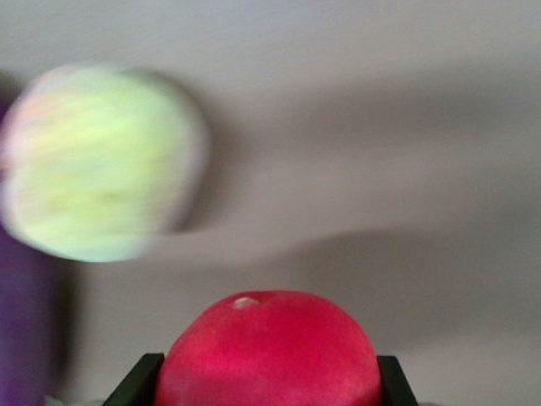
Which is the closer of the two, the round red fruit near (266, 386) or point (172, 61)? It looks like the round red fruit near (266, 386) is nearer.
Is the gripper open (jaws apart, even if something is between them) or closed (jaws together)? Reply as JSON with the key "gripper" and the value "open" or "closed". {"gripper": "open"}
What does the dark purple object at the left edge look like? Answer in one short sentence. It looks like part of an eggplant.
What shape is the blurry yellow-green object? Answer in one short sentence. It is roundish, like a ball.
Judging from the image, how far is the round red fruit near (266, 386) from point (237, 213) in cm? Somewhere around 11.5 centimetres.
